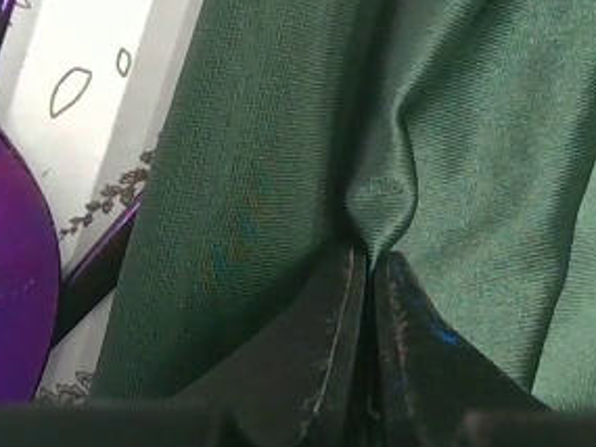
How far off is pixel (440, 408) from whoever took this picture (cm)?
7.8
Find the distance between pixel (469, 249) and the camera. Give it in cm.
15.3
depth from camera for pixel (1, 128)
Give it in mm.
123
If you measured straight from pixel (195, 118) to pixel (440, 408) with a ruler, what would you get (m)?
0.066
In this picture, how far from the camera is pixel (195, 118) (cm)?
12.6
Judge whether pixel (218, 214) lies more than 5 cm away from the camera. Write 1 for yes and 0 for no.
1
